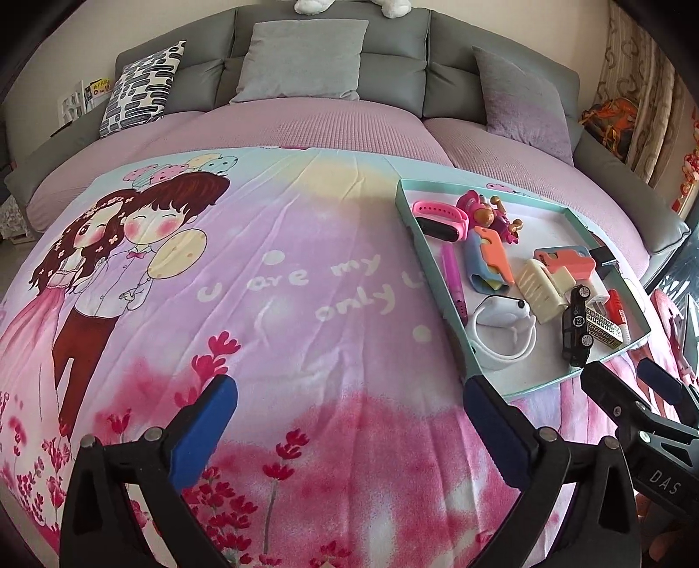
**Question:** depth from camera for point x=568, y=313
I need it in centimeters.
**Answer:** 17.0

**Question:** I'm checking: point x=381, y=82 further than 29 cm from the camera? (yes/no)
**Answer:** yes

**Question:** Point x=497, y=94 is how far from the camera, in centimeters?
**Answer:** 57.2

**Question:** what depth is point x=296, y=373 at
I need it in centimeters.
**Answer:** 15.9

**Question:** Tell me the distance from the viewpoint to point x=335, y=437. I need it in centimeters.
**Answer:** 13.5

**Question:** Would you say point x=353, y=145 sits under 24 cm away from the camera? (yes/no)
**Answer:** no

